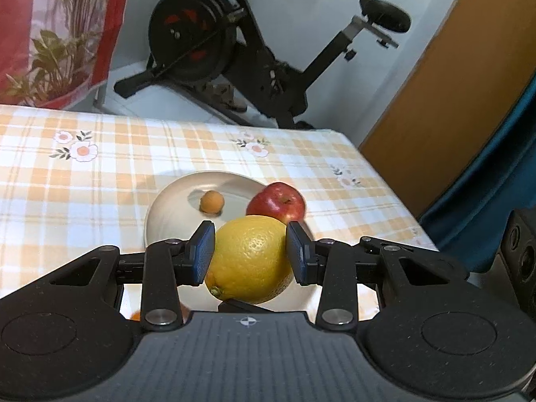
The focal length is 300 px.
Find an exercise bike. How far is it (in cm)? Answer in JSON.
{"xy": [239, 47], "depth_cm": 122.9}
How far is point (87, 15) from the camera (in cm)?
67.8
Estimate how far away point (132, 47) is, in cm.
140.7
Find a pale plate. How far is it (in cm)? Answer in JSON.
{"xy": [175, 195], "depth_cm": 32.6}
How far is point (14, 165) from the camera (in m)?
0.273
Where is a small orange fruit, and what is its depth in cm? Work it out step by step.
Position in the image: (211, 202)
Opposite edges: (200, 198), (223, 207)
Apparent size = sqrt((223 - 200)**2 + (207 - 198)**2) = 25 px
Actual size ~ 2.8 cm
Depth = focal length * actual size / apparent size = 300 * 2.8 / 25 = 33.6 cm
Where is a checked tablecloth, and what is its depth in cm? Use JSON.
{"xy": [35, 191], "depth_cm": 26.6}
